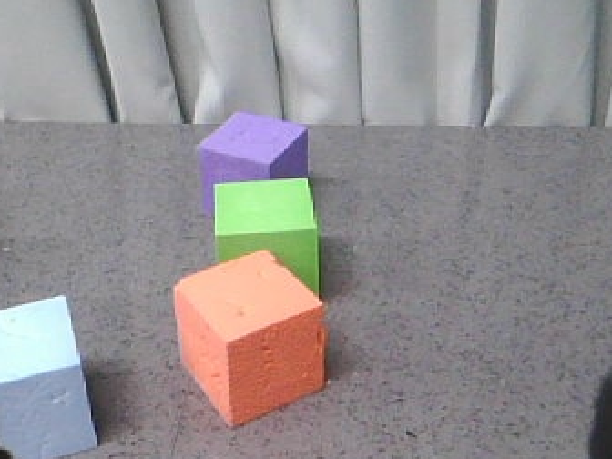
Weighing point [328, 122] against point [505, 214] for camera distance, the nearer is point [505, 214].
The range from the camera to point [445, 301] is 57.1 centimetres.
Measured in 3D, the distance from point [208, 144] to point [505, 214] is 22.0 centimetres.
